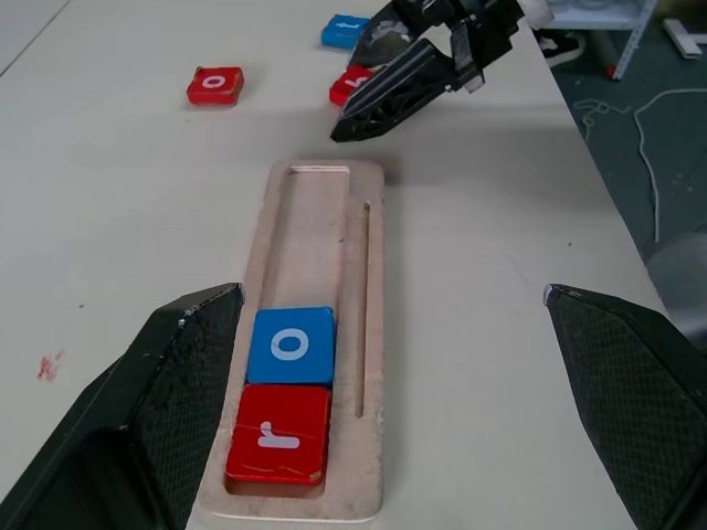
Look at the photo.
depth from camera for the surface at x=394, y=437
Use a full sentence. Answer: The camera sees the surface at x=394, y=437 at a depth of 15.0 cm.
Distance of the surface at x=410, y=454 from the lens? Use a full sentence. Answer: The camera sees the surface at x=410, y=454 at a depth of 14.7 cm.
Length of the straight line joining the surface at x=443, y=427 and the surface at x=633, y=470? Use a full sentence. Answer: From the surface at x=443, y=427 to the surface at x=633, y=470 it is 8.5 cm.
Depth of the surface at x=512, y=440 from the viewer? Use a full sentence. Answer: The estimated depth of the surface at x=512, y=440 from the camera is 14.9 cm.
Work out how far the surface at x=443, y=427 is from the camera's viewpoint. Use a full sentence. Answer: The surface at x=443, y=427 has a depth from the camera of 15.2 cm.
How far off is the surface at x=633, y=470 from whoever took this picture? Use a full sentence. Answer: The distance from the camera to the surface at x=633, y=470 comes out to 7.1 cm.
How far away does the surface at x=369, y=499 sit from the point where this was shot? Use a full sentence. Answer: Judging by eye, the surface at x=369, y=499 is 13.6 cm from the camera.
depth from camera for the surface at x=229, y=434
Use a full sentence. Answer: In this image, the depth of the surface at x=229, y=434 is roughly 14.5 cm.
